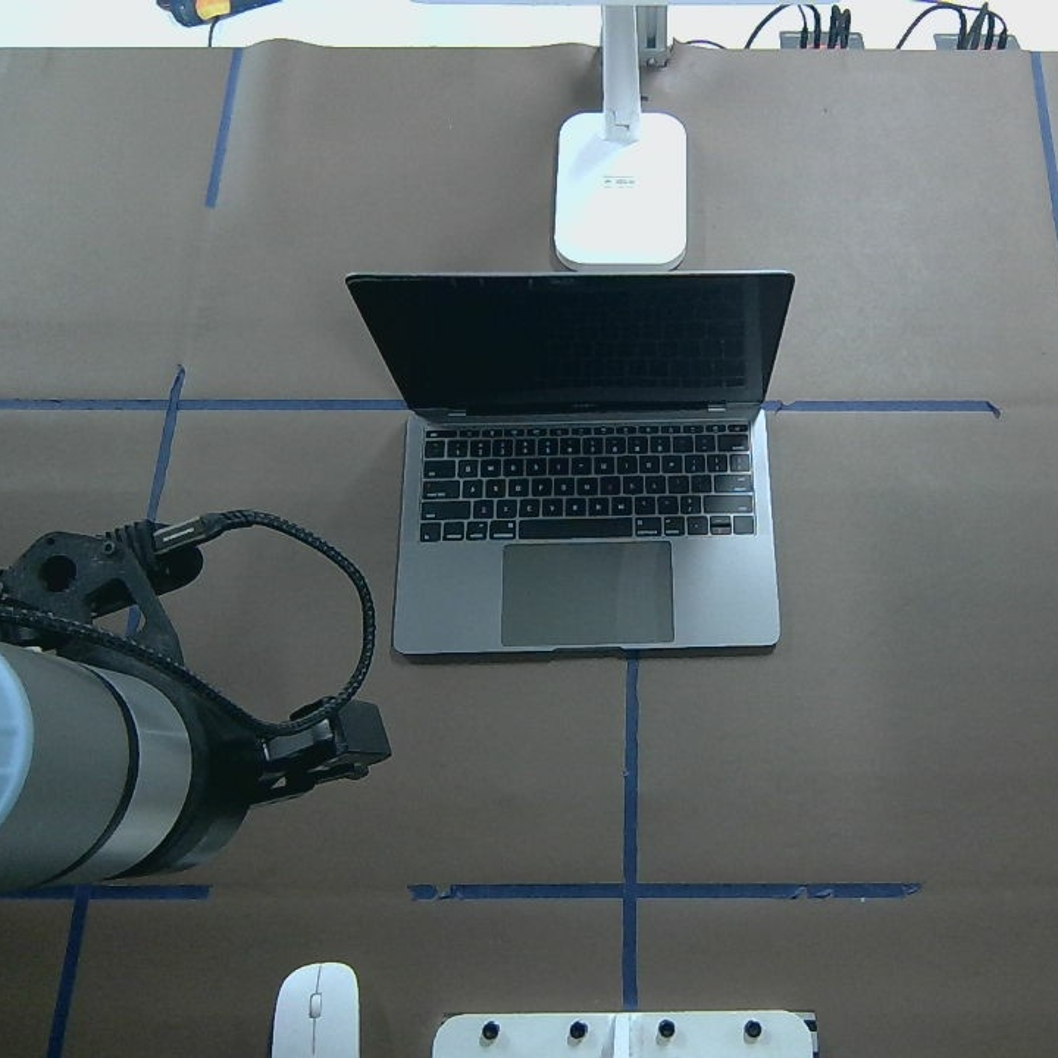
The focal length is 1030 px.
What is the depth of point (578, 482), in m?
0.86
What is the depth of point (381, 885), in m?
0.76
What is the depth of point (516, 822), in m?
0.77
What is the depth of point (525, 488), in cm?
85.7
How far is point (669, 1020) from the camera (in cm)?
70.9
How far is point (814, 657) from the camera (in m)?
0.82
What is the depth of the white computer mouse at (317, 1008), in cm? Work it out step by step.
Endpoints: (274, 1008), (360, 1008)
Real size: about 5.9 cm
Apparent size = 360 - 274 = 86 px
Distance from the camera = focal length * real size / apparent size = 1030 * 5.9 / 86 = 70.7 cm
